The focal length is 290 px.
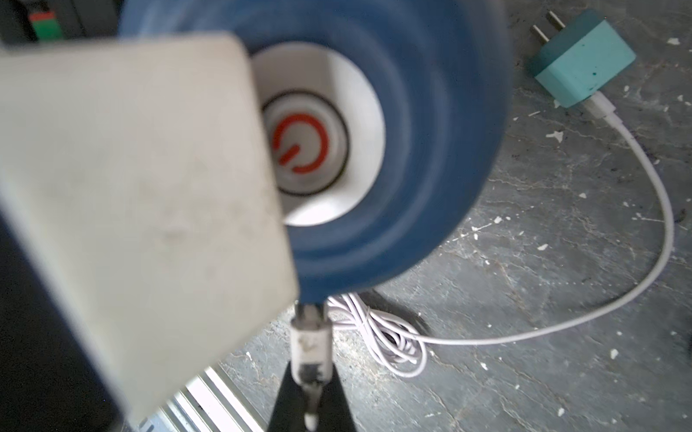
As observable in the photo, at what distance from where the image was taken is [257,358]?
291mm

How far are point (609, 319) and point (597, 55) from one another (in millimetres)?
177

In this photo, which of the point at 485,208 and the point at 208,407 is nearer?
the point at 485,208

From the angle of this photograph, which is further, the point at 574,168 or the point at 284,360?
the point at 284,360

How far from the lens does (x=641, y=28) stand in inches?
9.08

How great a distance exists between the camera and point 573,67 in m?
0.21

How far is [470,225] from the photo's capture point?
253mm

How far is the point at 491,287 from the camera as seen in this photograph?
0.830ft

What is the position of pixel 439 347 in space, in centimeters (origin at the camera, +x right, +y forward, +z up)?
(7.8, 26.2, -10.4)

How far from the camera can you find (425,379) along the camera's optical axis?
0.868 feet

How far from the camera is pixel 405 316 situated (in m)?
0.27

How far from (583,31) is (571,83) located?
0.107ft

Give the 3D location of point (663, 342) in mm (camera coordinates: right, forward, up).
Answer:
(225, 237, -84)

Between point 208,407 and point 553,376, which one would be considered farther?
point 208,407

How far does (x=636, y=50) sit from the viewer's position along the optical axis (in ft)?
0.76

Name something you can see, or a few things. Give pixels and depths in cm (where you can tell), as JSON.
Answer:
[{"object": "teal plug adapter", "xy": [583, 60], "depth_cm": 21.3}, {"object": "coil", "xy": [389, 342], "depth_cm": 26.8}, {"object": "white charging plug", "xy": [311, 342]}]

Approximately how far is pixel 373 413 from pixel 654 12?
1.189ft

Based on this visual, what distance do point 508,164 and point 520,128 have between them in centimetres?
2.8
